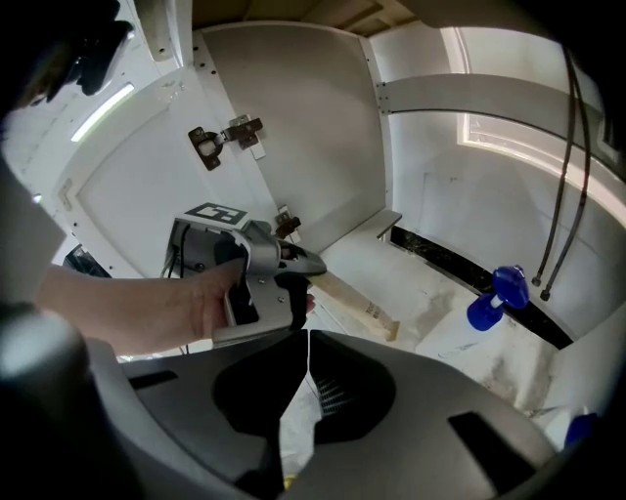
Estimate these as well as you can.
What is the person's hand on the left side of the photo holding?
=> It is holding a grey and black handheld device with a black-and-white square marker on top.
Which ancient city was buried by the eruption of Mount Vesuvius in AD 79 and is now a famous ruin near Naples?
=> Pompeii
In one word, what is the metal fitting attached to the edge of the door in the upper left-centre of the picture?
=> Hinge
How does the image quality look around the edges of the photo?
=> The edges are dark and the view is curved, as if taken through a wide fisheye lens.
Camera-to-wooden batten @ x=357, y=300 range (centimeters)?
=> 19.6 cm, roughly.
The open cabinet @ x=430, y=313 or point x=384, y=287, which one's closer?
=> The open cabinet @ x=430, y=313, by the look of it.
